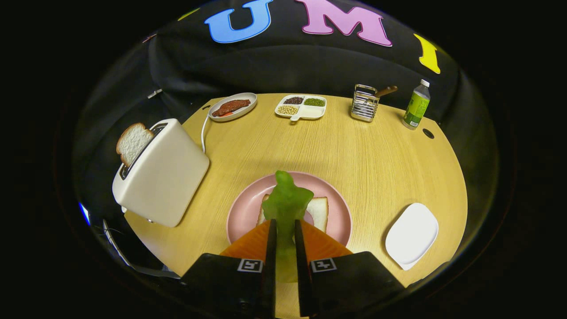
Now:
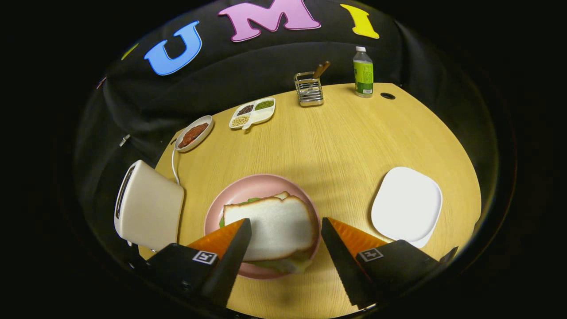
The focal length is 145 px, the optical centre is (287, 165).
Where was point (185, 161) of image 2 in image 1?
[217, 131]
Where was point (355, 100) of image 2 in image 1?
[399, 128]
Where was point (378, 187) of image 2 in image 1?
[399, 215]
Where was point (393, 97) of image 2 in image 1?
[432, 136]
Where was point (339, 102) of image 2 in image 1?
[386, 125]
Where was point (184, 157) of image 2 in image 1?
[216, 126]
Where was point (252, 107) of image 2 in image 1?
[302, 100]
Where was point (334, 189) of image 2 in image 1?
[365, 206]
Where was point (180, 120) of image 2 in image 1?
[218, 88]
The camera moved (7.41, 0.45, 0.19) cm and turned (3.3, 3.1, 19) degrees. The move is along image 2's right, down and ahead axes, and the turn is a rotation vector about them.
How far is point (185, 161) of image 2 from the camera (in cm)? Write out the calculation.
In image 1: (217, 131)
Lens distortion: too large to triangulate
Depth by eye ≈ 42.9 cm
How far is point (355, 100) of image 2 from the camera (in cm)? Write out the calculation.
In image 1: (399, 128)
Lens distortion: too large to triangulate
Depth by eye ≈ 38.6 cm
